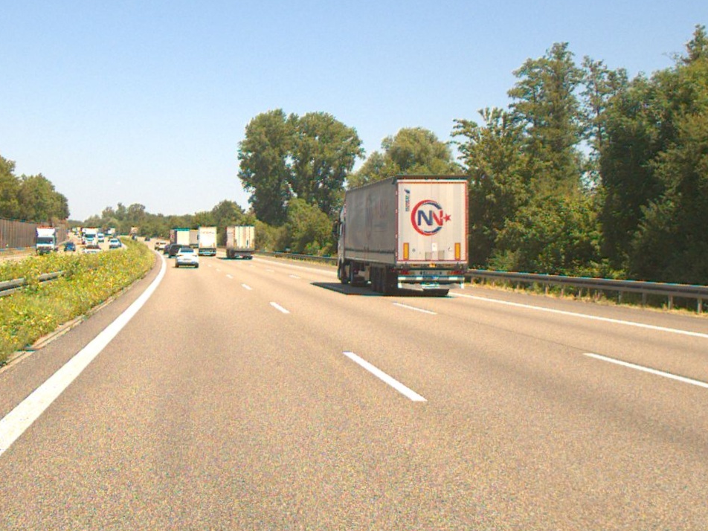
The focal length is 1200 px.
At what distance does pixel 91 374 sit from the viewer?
14.8m

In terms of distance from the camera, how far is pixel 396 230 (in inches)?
1684

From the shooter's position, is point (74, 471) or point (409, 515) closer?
point (409, 515)

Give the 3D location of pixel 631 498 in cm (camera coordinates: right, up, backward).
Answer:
(176, -142, -793)

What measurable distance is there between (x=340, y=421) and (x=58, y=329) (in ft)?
42.3

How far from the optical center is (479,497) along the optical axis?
7.80 m

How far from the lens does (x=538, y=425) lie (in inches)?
438

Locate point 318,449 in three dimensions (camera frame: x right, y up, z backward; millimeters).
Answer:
(-281, -1378, -9483)

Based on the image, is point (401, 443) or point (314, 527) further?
point (401, 443)

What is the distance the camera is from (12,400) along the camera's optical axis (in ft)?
39.8

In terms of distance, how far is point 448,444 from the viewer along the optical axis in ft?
32.3

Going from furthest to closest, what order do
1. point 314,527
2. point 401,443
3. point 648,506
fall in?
point 401,443 > point 648,506 > point 314,527

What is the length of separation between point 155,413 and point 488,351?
8.81 meters

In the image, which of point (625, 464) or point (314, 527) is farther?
point (625, 464)

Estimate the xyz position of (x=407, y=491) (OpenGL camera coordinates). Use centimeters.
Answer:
(34, -139, -789)

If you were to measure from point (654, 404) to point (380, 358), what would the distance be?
5.51 metres

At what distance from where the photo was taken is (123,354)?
1769 cm

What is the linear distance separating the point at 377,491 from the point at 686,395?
690 centimetres

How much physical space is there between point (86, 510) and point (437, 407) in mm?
5745

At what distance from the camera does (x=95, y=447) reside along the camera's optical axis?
9359 mm

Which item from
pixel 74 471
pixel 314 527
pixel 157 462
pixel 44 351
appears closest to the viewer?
pixel 314 527

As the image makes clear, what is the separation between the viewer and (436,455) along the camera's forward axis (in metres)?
9.40

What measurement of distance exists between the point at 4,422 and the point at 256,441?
237 centimetres
